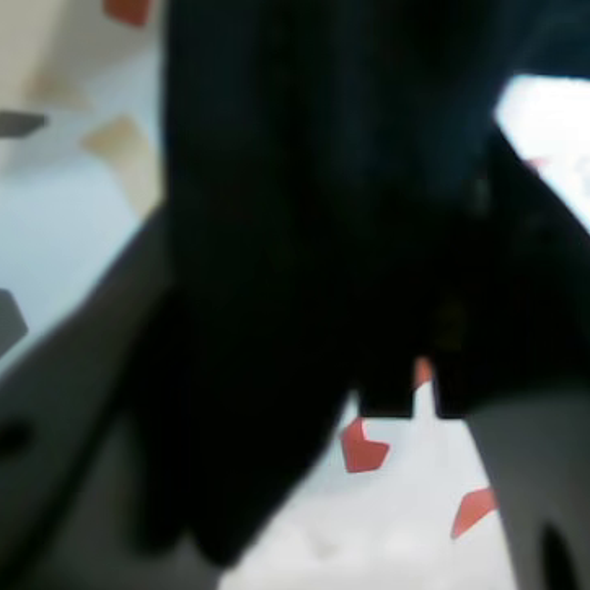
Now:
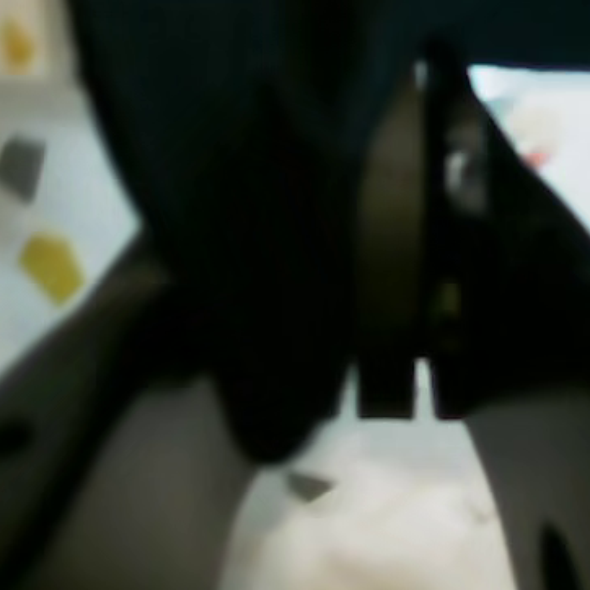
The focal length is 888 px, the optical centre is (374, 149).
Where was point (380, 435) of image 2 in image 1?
hidden
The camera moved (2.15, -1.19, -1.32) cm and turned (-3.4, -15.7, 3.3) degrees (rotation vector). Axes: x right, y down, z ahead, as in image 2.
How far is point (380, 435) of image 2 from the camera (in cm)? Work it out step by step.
In image 1: hidden, so can't triangulate
Depth ≈ 17.6 cm
